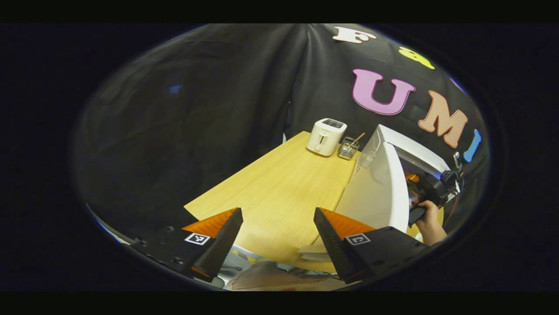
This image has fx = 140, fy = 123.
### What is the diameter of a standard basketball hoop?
A standard basketball hoop is 18 inches (about 46 cm) in diameter.

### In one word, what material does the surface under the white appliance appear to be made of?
Wood

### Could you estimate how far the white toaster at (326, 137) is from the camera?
51.8 centimeters

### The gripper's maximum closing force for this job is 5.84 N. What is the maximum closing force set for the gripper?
5.84 N

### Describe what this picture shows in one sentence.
A wide-angle view past two black and orange gripper fingers shows a light wooden table with a white toaster on it, dark curtains behind, colourful letters on the upper right, and a person's hand at the right.

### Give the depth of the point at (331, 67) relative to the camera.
52.5 centimeters

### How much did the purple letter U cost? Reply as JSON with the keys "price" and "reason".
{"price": null, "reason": "The price can't be told from a photo."}

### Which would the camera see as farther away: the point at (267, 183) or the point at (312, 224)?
the point at (267, 183)

